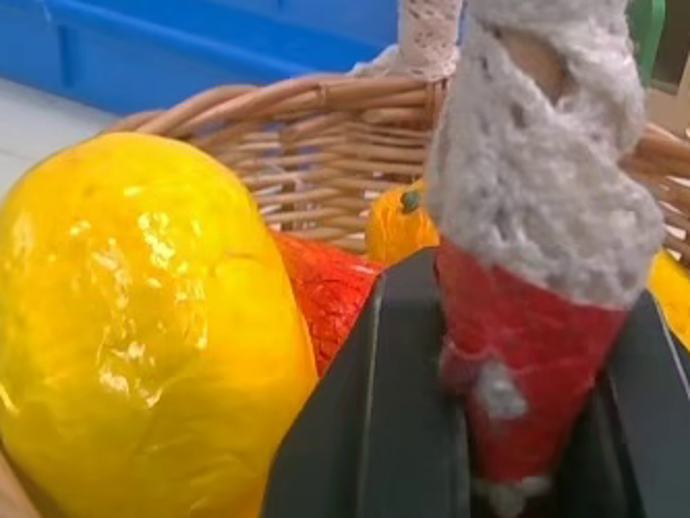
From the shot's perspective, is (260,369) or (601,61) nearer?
(601,61)

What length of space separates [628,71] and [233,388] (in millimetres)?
93

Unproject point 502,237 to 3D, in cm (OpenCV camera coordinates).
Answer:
(1.1, -0.2, 5.8)

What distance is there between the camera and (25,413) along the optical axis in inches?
5.17

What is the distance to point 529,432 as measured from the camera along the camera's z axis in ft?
0.21

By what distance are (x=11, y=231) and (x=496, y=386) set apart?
10.6cm

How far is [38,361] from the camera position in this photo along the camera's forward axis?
132mm

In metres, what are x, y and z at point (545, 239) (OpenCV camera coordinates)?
(0.014, -0.001, 0.058)

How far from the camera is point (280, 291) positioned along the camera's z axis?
0.14 m

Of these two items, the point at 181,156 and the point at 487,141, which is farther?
the point at 181,156

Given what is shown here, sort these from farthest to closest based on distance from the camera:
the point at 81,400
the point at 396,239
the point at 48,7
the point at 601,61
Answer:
1. the point at 48,7
2. the point at 396,239
3. the point at 81,400
4. the point at 601,61

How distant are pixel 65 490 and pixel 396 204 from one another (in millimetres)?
104

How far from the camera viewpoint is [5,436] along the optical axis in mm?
134

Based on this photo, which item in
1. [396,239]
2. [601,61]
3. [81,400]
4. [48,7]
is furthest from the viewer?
[48,7]

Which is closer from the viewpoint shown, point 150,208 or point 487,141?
point 487,141

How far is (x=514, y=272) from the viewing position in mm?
59

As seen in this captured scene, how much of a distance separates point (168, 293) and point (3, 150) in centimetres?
33.0

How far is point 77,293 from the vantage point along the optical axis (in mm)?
135

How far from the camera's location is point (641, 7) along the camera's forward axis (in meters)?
0.49

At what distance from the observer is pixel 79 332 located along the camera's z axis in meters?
0.13

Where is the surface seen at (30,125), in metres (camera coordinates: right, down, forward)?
(-0.165, -0.072, 0.453)

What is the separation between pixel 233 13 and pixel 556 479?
630 millimetres
